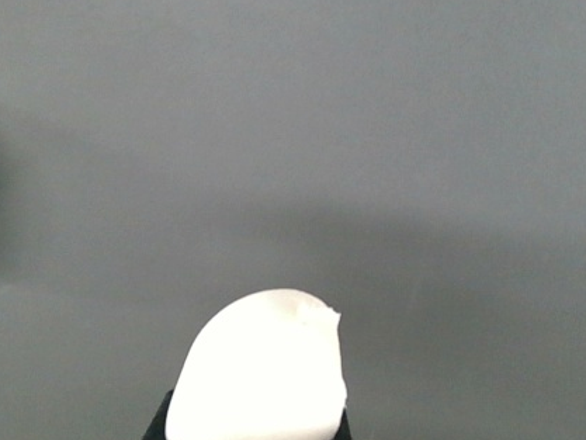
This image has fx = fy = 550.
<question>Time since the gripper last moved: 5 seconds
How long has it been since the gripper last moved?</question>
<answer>5 seconds</answer>
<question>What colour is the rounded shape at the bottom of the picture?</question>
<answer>It is white, with a slight cream tint.</answer>
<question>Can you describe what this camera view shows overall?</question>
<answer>The view is mostly a plain grey surface with some soft, blurry shadows across it. At the bottom edge there is a bright, rounded pale shape with small dark parts on either side of it. It is so bright that little detail can be made out, and it may be part of the gripper or something it is holding.</answer>
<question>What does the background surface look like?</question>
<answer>A plain grey surface</answer>
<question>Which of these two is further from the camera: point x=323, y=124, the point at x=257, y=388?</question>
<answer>point x=323, y=124</answer>
